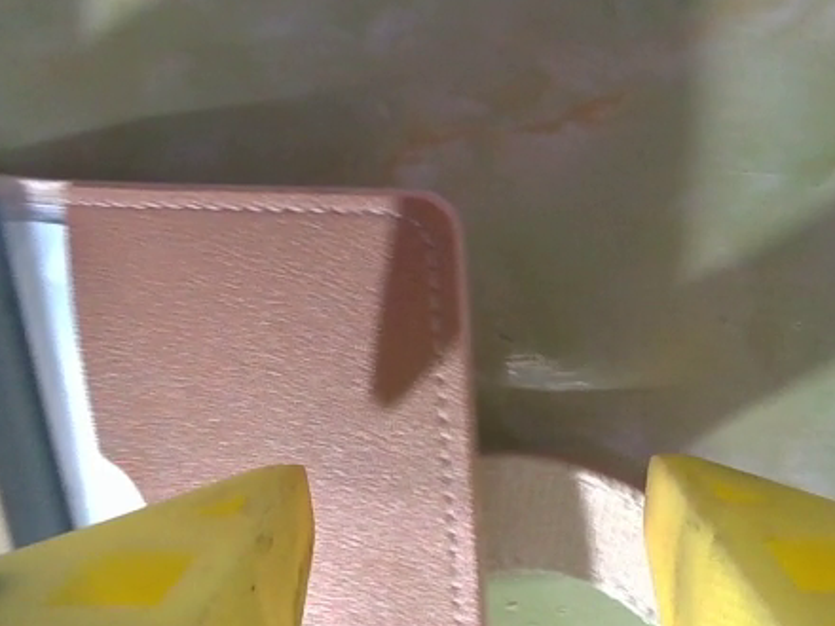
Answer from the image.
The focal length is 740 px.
So if I just push forward from here, do I pass within 20 millimeters of the brown card holder @ (262,329)? Yes or no?
Answer:
No.
How far should I advance the hand so its fingertips are level with the brown card holder @ (262,329)?
Answer:
Still 11 millimeters.
